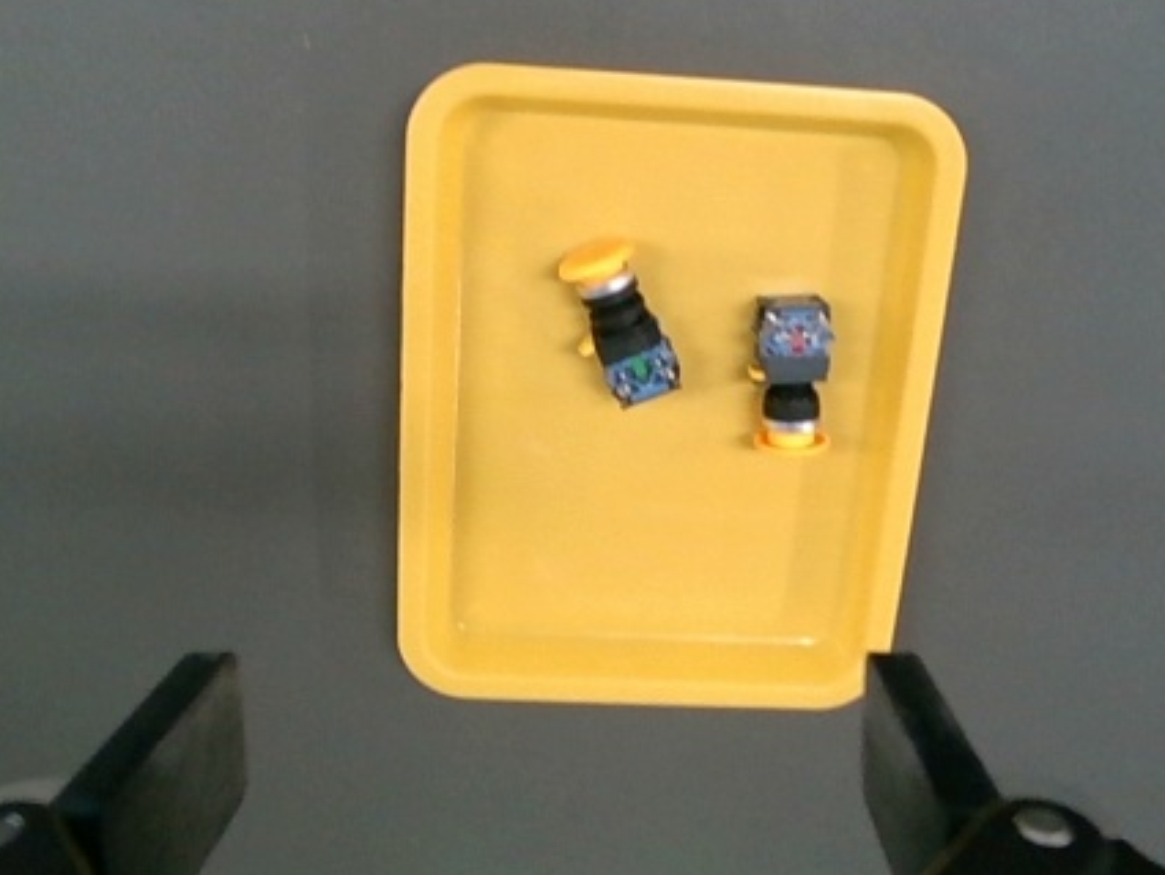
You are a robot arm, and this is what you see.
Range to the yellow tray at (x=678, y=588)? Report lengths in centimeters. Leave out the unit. 59.2
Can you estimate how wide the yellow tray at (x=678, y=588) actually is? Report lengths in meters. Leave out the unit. 0.268
